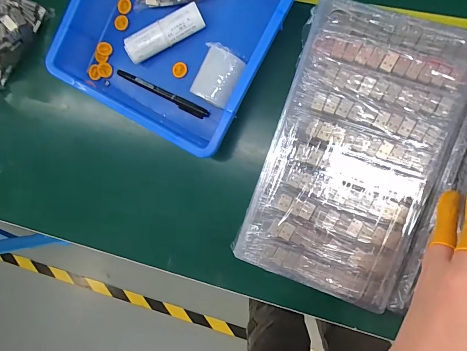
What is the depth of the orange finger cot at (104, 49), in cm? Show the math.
Edges: (97, 45), (112, 51)
Actual size across the view ≈ 2.3 cm
Size in the image = √((112 − 97)² + (51 − 45)²) = 16 px
Focal length ≈ 330 px
Depth = focal length × actual size / size in the image = 330 × 2.3 / 16 = 47.4 cm
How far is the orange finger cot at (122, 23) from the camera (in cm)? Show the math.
Edges: (121, 14), (121, 31)
Actual size across the view ≈ 2.2 cm
Size in the image = 31 − 14 = 17 px
Depth = focal length × actual size / size in the image = 330 × 2.2 / 17 = 42.7 cm
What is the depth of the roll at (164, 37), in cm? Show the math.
Edges: (127, 53), (200, 13)
Actual size across the view ≈ 10.8 cm
Size in the image = √((200 − 127)² + (53 − 13)²) = 83 px
Depth = focal length × actual size / size in the image = 330 × 10.8 / 83 = 42.9 cm
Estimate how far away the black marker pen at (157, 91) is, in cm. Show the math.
Edges: (117, 71), (208, 117)
Actual size across the view ≈ 13.6 cm
Size in the image = √((208 − 117)² + (117 − 71)²) = 102 px
Depth = focal length × actual size / size in the image = 330 × 13.6 / 102 = 44.0 cm
